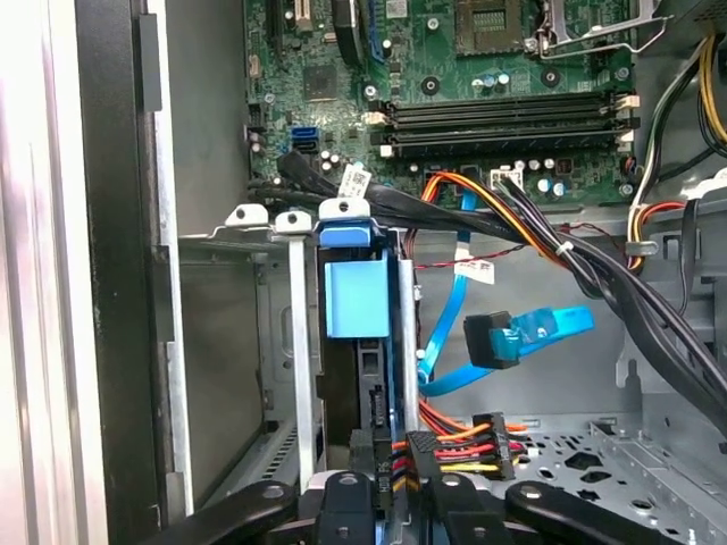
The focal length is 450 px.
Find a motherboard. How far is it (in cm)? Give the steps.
Position in the image: (410, 90)
Endpoints: (247, 102), (636, 102)
Apparent size = 636 - 247 = 389 px
Real size ≈ 23.9 cm
Distance from the camera = focal length * real size / apparent size = 450 * 23.9 / 389 = 27.6 cm
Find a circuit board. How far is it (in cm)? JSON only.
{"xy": [301, 84], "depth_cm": 29.3}
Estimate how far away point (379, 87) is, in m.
0.290
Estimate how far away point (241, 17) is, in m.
0.296
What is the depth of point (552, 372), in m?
0.303
